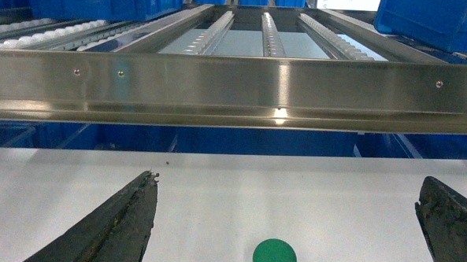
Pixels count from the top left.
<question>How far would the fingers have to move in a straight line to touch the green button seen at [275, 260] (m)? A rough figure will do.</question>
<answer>0.20</answer>
